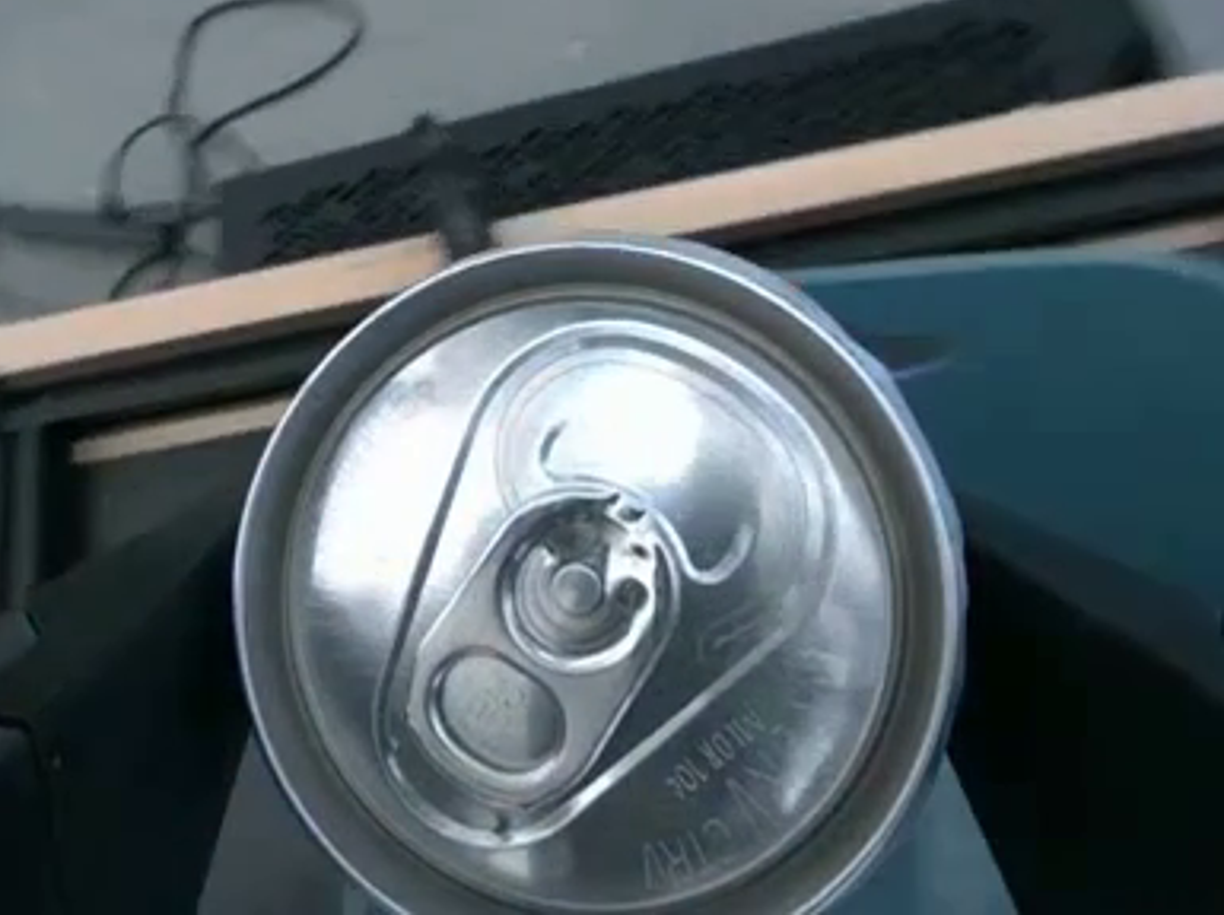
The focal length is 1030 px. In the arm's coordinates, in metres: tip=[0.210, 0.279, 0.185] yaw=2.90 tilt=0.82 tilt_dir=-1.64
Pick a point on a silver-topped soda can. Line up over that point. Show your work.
Silver-topped soda can: at (599, 567)
Where the gripper would land: (581, 529)
Gap right in the image: about 0.004 m
Gap up in the image: about -0.010 m
Image right, in the arm's axes = (cos(yaw), sin(yaw)) = (cos(2.90), sin(2.90)) = (-0.971, 0.239)
Image up, in the arm's axes = (-sin(yaw), cos(yaw)) = (-0.239, -0.971)
Move = gap right * image right + gap up * image up = 0.004 * (-0.971, 0.239) + (-0.010) * (-0.239, -0.971) = (-0.001, 0.011) m
New position = tip + move = (0.210, 0.279) + (-0.001, 0.011) = (0.209, 0.290) m
Distance to move = sqrt((-0.001)^2 + 0.011^2) = 0.011 m
Already lined up (within 0.02 m)? 0.011 < 0.02, so yes
